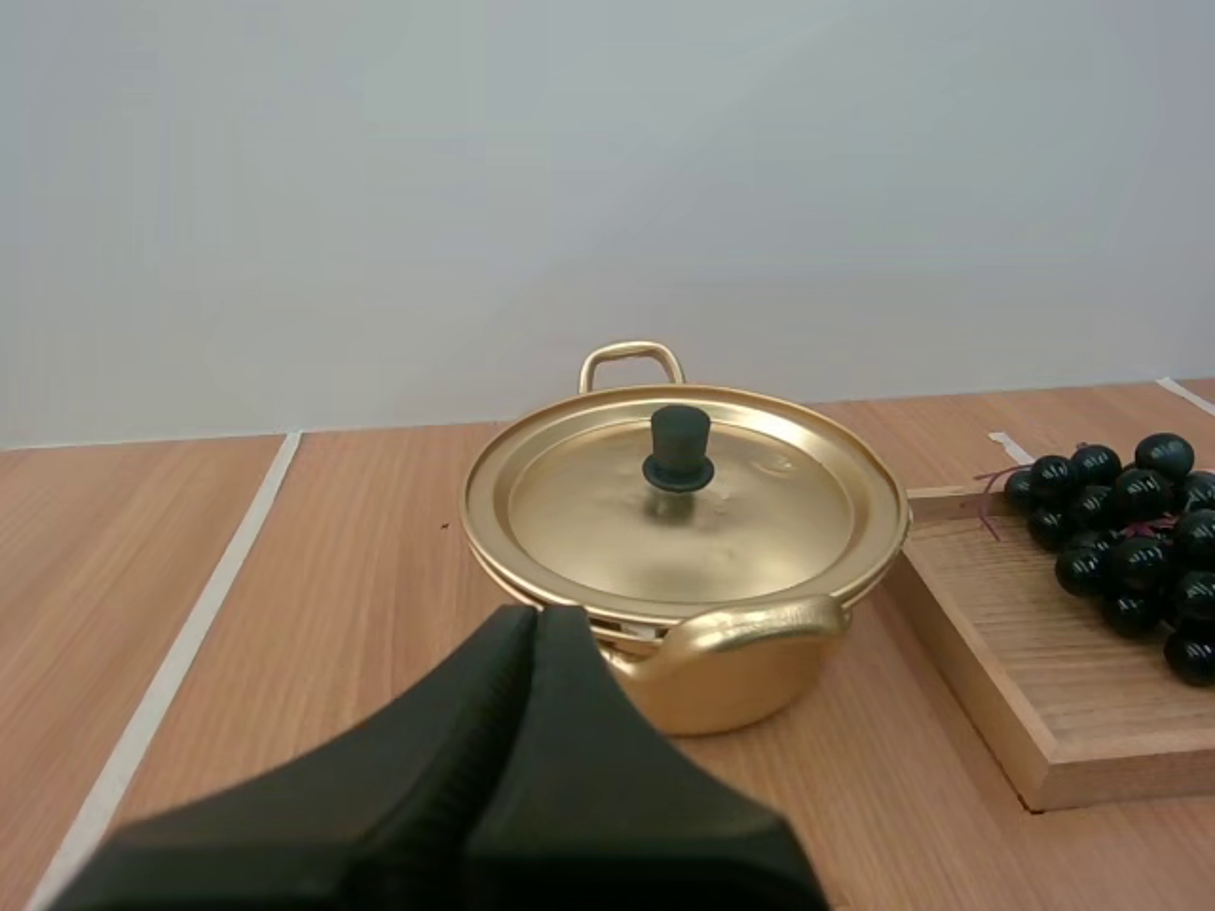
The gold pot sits 256 mm from the camera.
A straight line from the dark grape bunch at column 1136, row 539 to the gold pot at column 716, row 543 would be 170 mm long.
